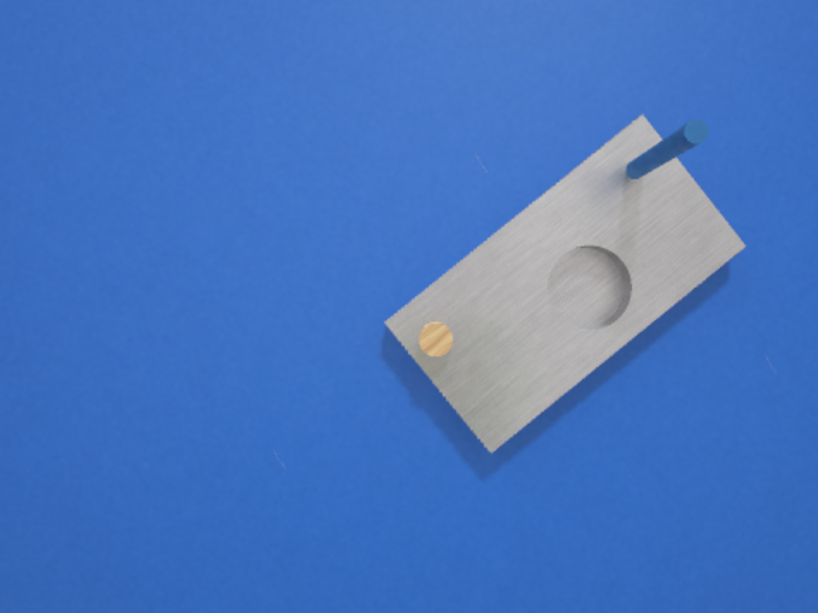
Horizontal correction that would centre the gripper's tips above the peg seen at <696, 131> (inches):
6 inches
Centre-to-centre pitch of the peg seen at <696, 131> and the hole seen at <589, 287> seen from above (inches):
2 inches
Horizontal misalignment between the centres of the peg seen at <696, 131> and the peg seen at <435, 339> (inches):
4 inches
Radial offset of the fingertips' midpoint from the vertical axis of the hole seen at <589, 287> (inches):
4 inches
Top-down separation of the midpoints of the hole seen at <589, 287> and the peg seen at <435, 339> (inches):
3 inches
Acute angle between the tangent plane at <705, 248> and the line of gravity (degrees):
90°
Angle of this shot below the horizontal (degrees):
88°
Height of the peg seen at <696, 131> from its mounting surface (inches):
3 inches
